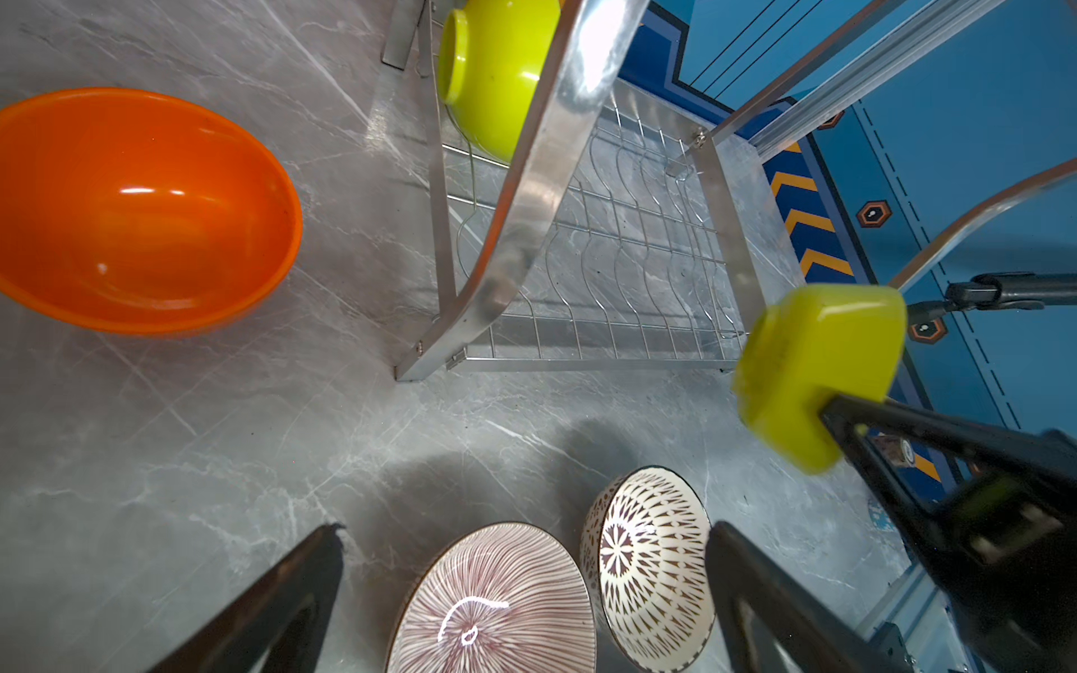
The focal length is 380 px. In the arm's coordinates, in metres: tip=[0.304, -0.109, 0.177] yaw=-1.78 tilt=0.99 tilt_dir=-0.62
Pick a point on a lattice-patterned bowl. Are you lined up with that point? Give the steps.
Lattice-patterned bowl: at (648, 524)
Spot straight below the gripper: (385, 519)
Error right in the picture ~ 0.198 m
Error up in the picture ~ -0.008 m
Picture right, in the arm's axes = (cos(yaw), sin(yaw)) = (cos(-1.78), sin(-1.78)) = (-0.208, -0.978)
Picture up, in the arm's axes = (-sin(yaw), cos(yaw)) = (0.978, -0.208)
Move = error right * picture right + error up * picture up = 0.198 * (-0.208, -0.978) + (-0.008) * (0.978, -0.208) = (-0.049, -0.192) m
Target = tip + move = (0.304, -0.109) + (-0.049, -0.192) = (0.255, -0.301) m
Distance to move = sqrt((-0.049)**2 + (-0.192)**2) = 0.198 m
Lined up (within 0.02 m)? 0.198 >= 0.02, so no
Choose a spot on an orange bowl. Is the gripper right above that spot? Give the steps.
Orange bowl: at (151, 225)
Spot straight below the gripper: (385, 519)
Error right in the picture ~ -0.136 m
Error up in the picture ~ 0.129 m
Picture right, in the arm's axes = (cos(yaw), sin(yaw)) = (cos(-1.78), sin(-1.78)) = (-0.208, -0.978)
Picture up, in the arm's axes = (-sin(yaw), cos(yaw)) = (0.978, -0.208)
Move = error right * picture right + error up * picture up = -0.136 * (-0.208, -0.978) + 0.129 * (0.978, -0.208) = (0.154, 0.106) m
Target = tip + move = (0.304, -0.109) + (0.154, 0.106) = (0.458, -0.003) m
Distance to move = sqrt(0.154**2 + 0.106**2) = 0.187 m
Lined up (within 0.02 m)? 0.187 >= 0.02, so no
